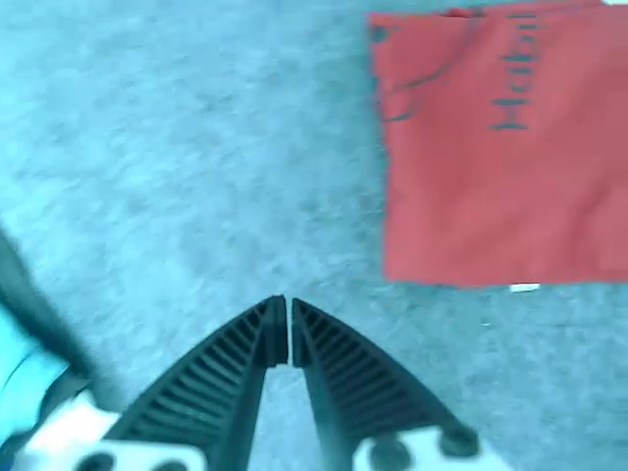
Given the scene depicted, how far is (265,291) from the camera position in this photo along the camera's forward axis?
27.1cm

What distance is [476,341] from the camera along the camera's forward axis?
0.891 feet

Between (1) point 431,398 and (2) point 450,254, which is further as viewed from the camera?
(2) point 450,254

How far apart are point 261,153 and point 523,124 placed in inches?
5.98

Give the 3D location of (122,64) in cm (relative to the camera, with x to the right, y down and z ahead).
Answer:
(-11.3, -10.2, 26.4)

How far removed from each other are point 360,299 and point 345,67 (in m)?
0.140

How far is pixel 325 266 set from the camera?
27.0 cm

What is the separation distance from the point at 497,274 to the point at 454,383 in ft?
0.237

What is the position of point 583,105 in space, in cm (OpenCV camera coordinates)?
(15.3, -7.4, 25.2)

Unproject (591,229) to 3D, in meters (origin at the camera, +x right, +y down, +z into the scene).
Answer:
(0.160, -0.004, 0.256)

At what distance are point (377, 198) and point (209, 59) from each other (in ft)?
0.426

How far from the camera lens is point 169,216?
269mm

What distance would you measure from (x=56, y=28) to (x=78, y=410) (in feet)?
0.742

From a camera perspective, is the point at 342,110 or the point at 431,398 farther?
the point at 342,110

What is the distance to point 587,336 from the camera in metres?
0.271

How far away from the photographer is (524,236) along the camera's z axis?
0.256 m

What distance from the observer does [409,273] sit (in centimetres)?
26.1

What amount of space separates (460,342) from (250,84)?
201 mm

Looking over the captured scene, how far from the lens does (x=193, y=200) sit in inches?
10.55

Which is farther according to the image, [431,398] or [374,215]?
[374,215]

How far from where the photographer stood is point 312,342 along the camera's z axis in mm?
110
